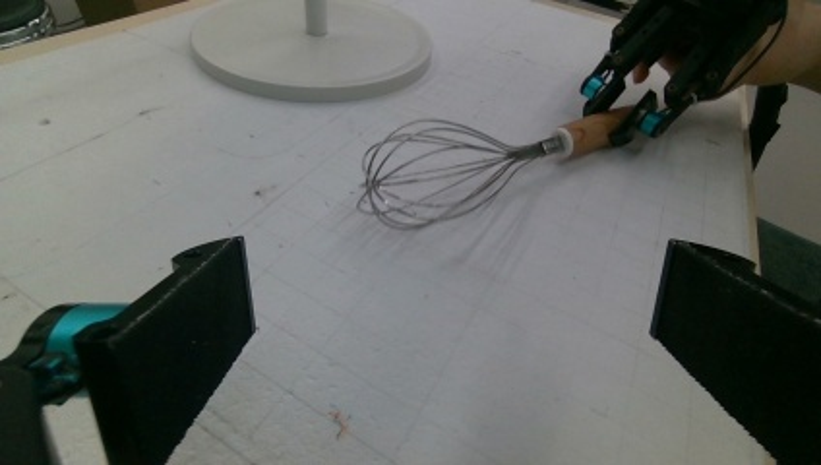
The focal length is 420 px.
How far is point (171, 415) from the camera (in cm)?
6.5
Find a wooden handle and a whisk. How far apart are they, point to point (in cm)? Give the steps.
Wooden handle: pixel (589, 130), depth ≈ 28.9 cm
Whisk: pixel (440, 169), depth ≈ 27.0 cm
Gap across the image ≈ 10.8 cm
Depth gap = 28.9 − 27.0 = 1.9 cm
Straight-line distance = √(gap across the image² + depth gap²) = √(10.8² + 1.9²) = 11.0 cm
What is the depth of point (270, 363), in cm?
16.7
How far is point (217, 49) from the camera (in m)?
0.335
